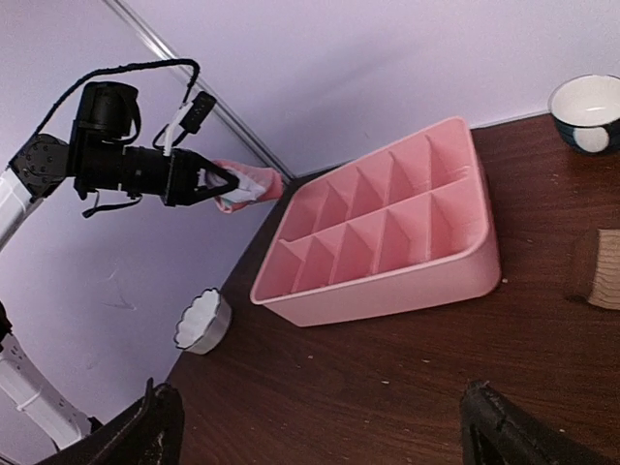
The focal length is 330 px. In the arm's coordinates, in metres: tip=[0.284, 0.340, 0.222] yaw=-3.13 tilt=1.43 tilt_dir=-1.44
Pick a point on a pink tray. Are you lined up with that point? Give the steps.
Pink tray: at (388, 234)
Spot straight below the gripper: below the image
Gap right in the image ≈ -0.012 m
Gap up in the image ≈ 0.273 m
Image right, in the arm's axes = (cos(yaw), sin(yaw)) = (cos(-3.13), sin(-3.13)) = (-1.000, -0.012)
Image up, in the arm's axes = (-sin(yaw), cos(yaw)) = (0.012, -1.000)
Move = gap right * image right + gap up * image up = -0.012 * (-1.000, -0.012) + 0.273 * (0.012, -1.000) = (0.015, -0.273) m
Target = tip + move = (0.284, 0.340) + (0.015, -0.273) = (0.299, 0.067) m
Length of the move = sqrt(0.015^2 + (-0.273)^2) = 0.273 m
Lined up (within 0.02 m)? 0.273 >= 0.02, so no
